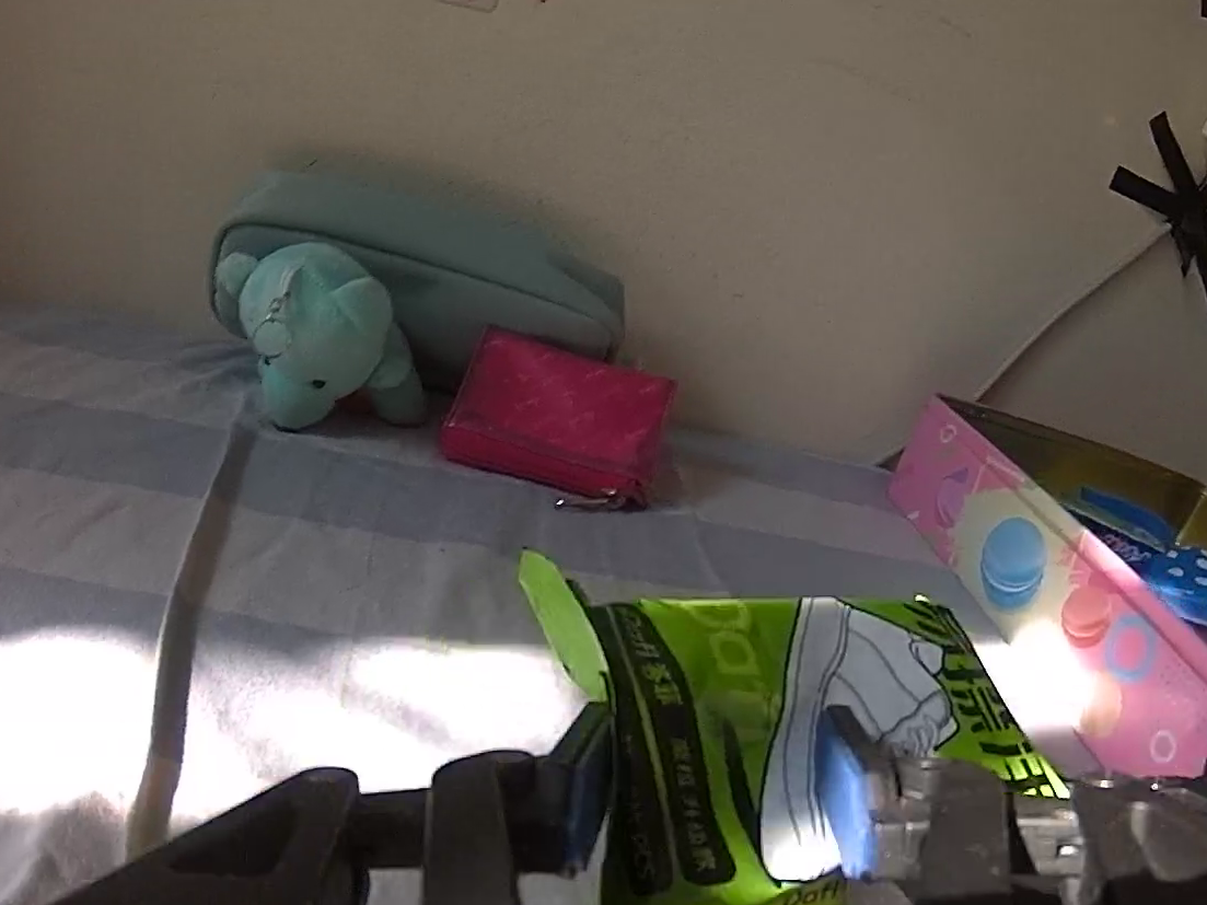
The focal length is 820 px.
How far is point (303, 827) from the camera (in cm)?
7.8
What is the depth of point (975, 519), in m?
0.397
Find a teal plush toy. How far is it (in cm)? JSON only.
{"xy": [323, 334], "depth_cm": 27.9}
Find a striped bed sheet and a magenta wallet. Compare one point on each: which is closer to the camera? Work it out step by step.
Striped bed sheet: pixel (27, 509), depth ≈ 20.4 cm
Magenta wallet: pixel (564, 416), depth ≈ 34.8 cm
Comparison: 20.4 < 34.8
Closer to the camera: striped bed sheet
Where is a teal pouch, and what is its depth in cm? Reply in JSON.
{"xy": [432, 257], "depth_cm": 33.5}
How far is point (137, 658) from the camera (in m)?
0.180
